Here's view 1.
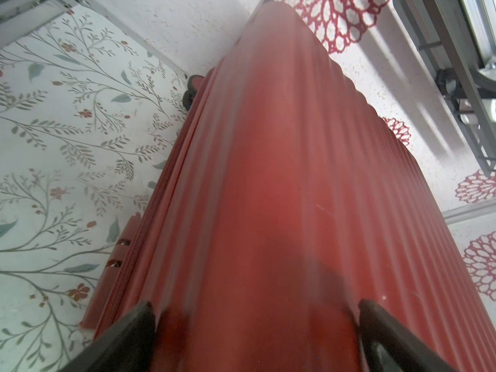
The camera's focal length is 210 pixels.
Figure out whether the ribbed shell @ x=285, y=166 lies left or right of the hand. right
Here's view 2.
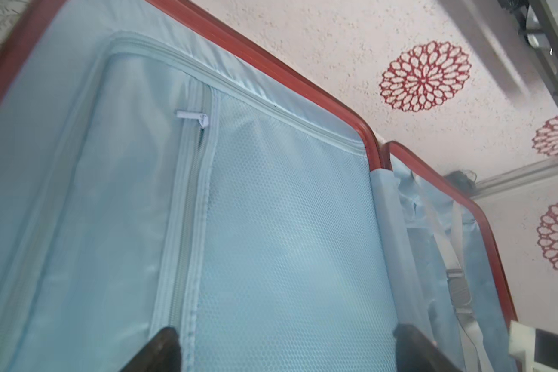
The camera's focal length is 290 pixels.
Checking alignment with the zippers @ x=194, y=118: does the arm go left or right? left
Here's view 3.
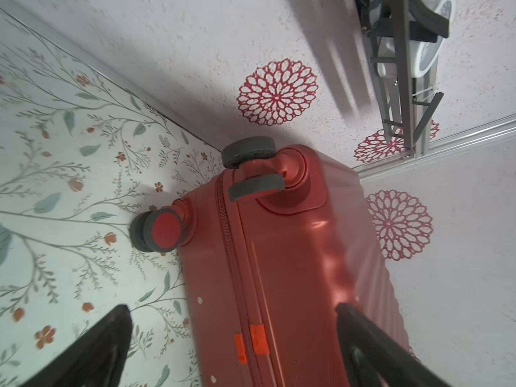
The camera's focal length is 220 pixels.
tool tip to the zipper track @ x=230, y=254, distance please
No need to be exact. roughly 0.17 m
